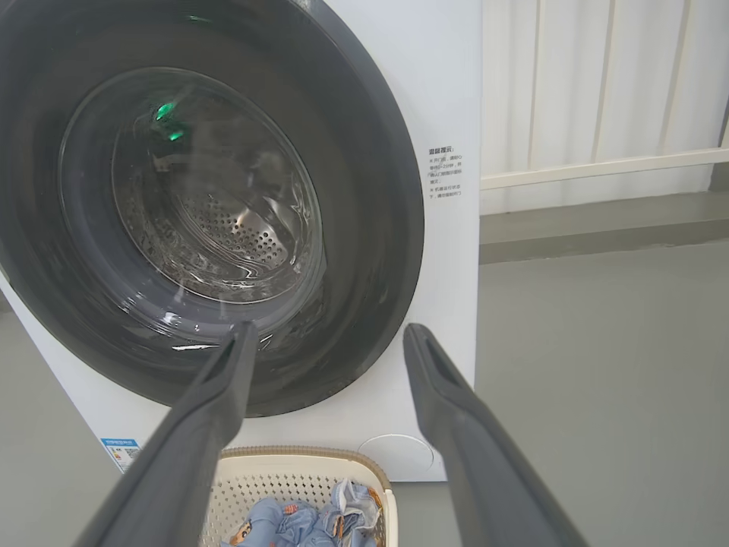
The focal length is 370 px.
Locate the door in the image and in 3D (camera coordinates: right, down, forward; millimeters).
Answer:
(23, 229), at (-378, -52, 370)

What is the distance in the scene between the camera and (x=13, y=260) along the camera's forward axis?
1.224ft

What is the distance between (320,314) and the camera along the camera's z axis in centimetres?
40.3

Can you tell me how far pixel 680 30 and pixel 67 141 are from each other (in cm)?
148.8

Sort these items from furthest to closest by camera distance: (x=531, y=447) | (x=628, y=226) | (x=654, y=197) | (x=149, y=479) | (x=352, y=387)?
(x=654, y=197) → (x=628, y=226) → (x=531, y=447) → (x=352, y=387) → (x=149, y=479)

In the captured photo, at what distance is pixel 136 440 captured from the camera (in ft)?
1.751

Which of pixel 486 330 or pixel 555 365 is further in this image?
pixel 486 330

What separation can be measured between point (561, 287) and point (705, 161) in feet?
2.161

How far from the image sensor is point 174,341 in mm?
441

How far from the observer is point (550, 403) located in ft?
2.335

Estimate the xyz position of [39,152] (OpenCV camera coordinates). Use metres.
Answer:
(-0.328, -0.125, 0.344)

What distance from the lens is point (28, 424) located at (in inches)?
30.44

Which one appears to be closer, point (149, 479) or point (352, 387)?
point (149, 479)

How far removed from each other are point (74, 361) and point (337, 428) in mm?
384

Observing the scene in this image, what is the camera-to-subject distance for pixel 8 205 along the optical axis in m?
0.356

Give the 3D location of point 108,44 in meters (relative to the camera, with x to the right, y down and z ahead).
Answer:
(-0.213, -0.192, 0.295)

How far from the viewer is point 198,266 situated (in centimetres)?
45.8

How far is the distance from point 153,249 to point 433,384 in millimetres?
467
